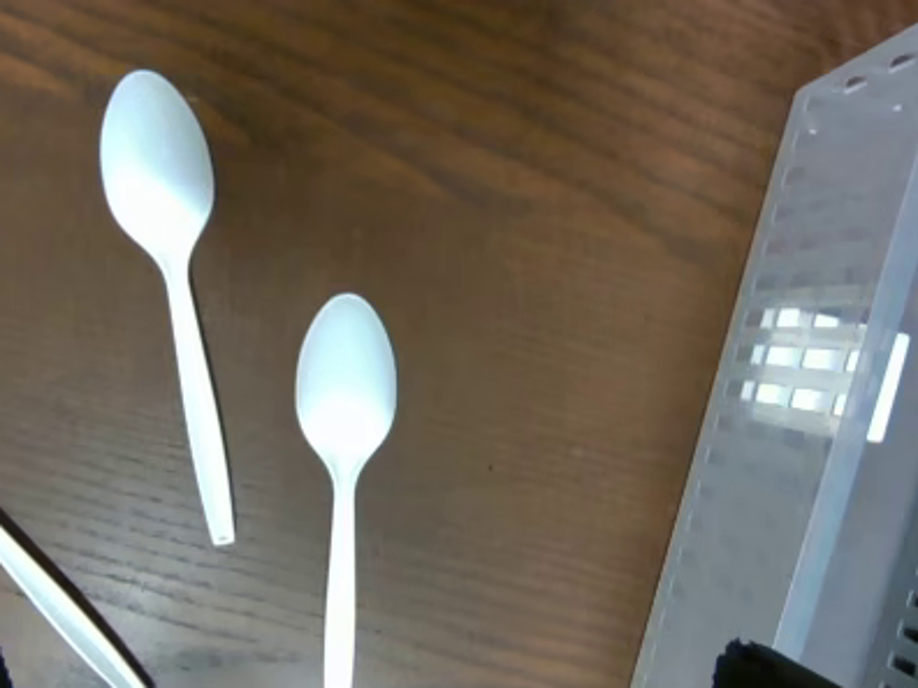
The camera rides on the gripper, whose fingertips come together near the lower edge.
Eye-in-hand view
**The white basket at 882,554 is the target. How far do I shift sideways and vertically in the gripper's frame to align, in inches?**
right 8.8 inches; down 4.7 inches

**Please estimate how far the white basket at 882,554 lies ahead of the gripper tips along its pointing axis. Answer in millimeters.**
188 millimeters

